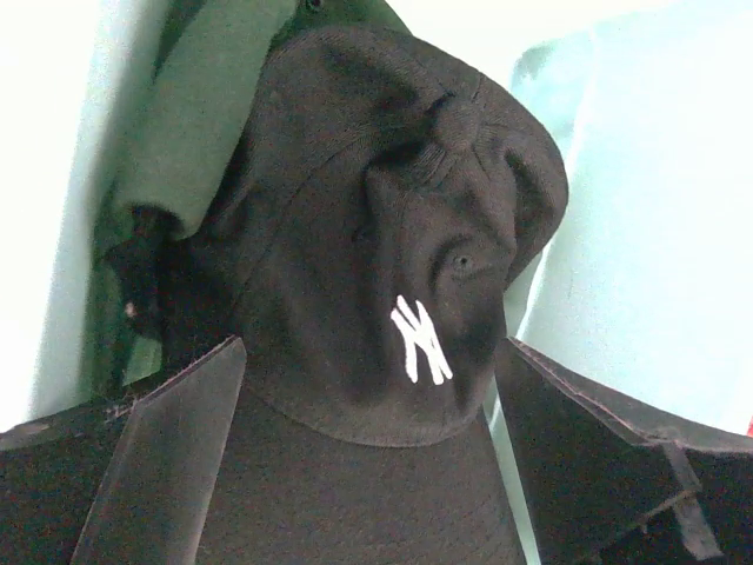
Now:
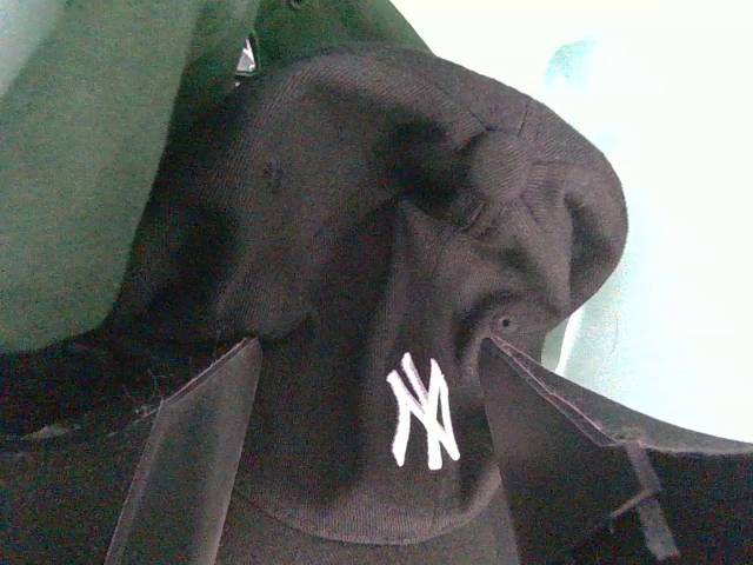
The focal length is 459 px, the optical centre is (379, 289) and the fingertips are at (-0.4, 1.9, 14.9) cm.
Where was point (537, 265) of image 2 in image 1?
[485, 208]
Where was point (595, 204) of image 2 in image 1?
[535, 163]
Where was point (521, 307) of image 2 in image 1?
[474, 246]
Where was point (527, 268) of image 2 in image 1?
[478, 211]
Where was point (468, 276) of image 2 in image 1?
[433, 221]
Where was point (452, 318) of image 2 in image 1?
[424, 260]
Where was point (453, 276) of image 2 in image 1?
[422, 222]
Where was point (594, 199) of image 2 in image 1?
[533, 159]
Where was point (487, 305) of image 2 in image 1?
[448, 247]
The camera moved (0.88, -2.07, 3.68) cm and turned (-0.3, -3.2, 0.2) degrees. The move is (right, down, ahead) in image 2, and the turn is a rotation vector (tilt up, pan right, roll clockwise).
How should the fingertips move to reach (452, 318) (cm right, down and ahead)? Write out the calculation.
Match in image 1: (424, 260)
Lens distortion: small
With the camera's turn undone = (424, 260) rotated by (0.3, 3.2, -0.2) degrees = (450, 257)
Shift in y = 257 − 318 = -61 px
Pixels from centre = 257 − 289 = -32 px
Depth = (focal length × move down − pixels from centre × move ahead) ÷ shift = (459 × (-2.07) − (-32) × 3.68) ÷ (-61) = (-950.13 − (-117.76)) ÷ (-61) = -832.37 ÷ (-61) = 13.6 cm
Right of the camera = (x − centre x) × depth ÷ focal length = (452 − 379) × 13.6 ÷ 459 = 2.2 cm
Down from the camera = (y − centre y) × depth ÷ focal length = (318 − 289) × 13.6 ÷ 459 = 0.9 cm
Offset = (right, down, depth) − fingertips = (2.2, 0.9, 13.6) − (-0.4, 1.9, 14.9) = (2.6, -1.0, -1.3) cm
Is that point where the fingertips would close? maybe
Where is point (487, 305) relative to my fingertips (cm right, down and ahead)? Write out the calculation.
Match in image 1: (448, 247)
Lens distortion: small
With the camera's turn undone = (448, 247) rotated by (0.3, 3.2, -0.2) degrees = (474, 244)
Shift in y = 244 − 305 = -61 px
Pixels from centre = 244 − 289 = -45 px
Depth = (focal length × move down − pixels from centre × move ahead) ÷ shift = (459 × (-2.07) − (-45) × 3.68) ÷ (-61) = (-950.13 − (-165.6)) ÷ (-61) = -784.53 ÷ (-61) = 12.9 cm
Right of the camera = (x − centre x) × depth ÷ focal length = (487 − 379) × 12.9 ÷ 459 = 3.0 cm
Down from the camera = (y − centre y) × depth ÷ focal length = (305 − 289) × 12.9 ÷ 459 = 0.4 cm
Offset = (right, down, depth) − fingertips = (3.0, 0.4, 12.9) − (-0.4, 1.9, 14.9) = (3.4, -1.5, -2.0) cm
Is that point where the fingertips would close? no
